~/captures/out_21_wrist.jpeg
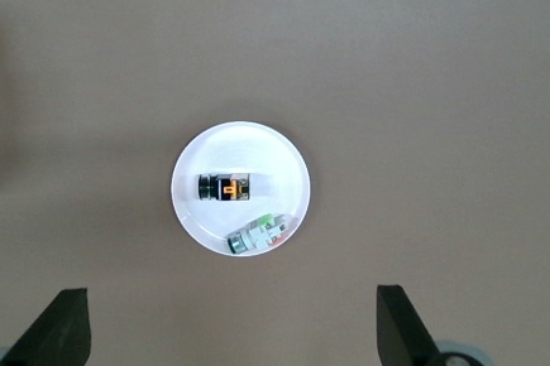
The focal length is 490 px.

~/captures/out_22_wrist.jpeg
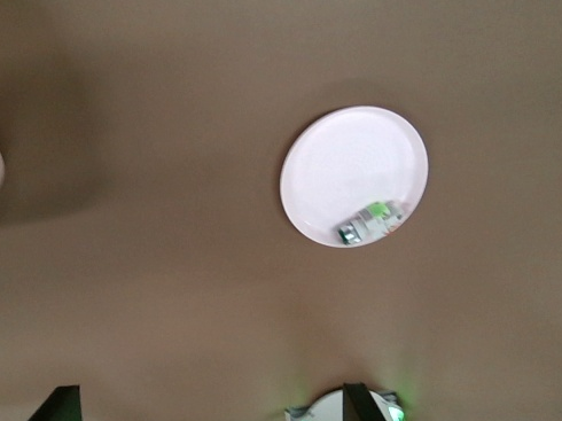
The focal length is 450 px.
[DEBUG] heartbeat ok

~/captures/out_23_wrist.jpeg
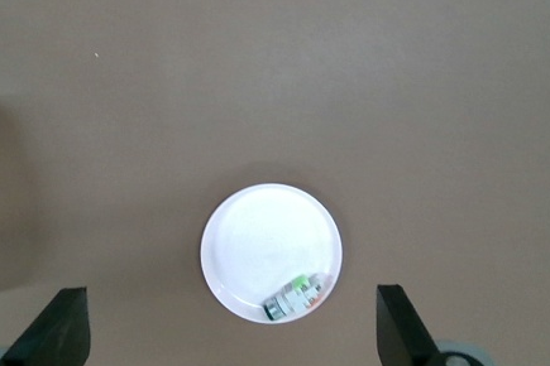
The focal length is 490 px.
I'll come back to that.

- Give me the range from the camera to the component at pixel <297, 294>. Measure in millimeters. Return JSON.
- {"result_mm": 633}
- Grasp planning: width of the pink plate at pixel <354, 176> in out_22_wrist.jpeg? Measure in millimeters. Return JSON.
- {"result_mm": 186}
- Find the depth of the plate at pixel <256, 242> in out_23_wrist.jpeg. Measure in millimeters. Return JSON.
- {"result_mm": 654}
